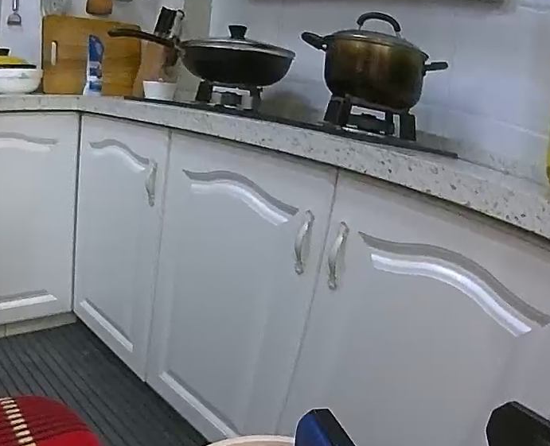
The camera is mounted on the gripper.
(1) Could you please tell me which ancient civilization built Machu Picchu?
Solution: Machu Picchu was built by the Inca civilization.
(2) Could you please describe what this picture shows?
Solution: A kitchen with white cabinets and a speckled countertop, where a dark lidded pan and a lidded pot sit on a stove, with a wooden cutting board off to the left.
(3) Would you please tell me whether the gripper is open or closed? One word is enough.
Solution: Open
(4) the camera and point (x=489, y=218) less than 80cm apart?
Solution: Yes.
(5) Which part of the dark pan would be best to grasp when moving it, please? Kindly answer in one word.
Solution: Handle
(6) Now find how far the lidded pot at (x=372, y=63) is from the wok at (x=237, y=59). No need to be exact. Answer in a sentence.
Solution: The estimated distance from the lidded pot at (x=372, y=63) to the wok at (x=237, y=59) is 41cm.
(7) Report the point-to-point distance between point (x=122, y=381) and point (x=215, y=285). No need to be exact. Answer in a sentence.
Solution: Point (x=122, y=381) and point (x=215, y=285) are 51cm apart.
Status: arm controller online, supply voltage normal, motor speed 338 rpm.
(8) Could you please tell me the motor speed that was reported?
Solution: 338 rpm
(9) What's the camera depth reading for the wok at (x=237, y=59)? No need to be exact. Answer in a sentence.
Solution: Looking through the camera, the wok at (x=237, y=59) is about 122cm away.
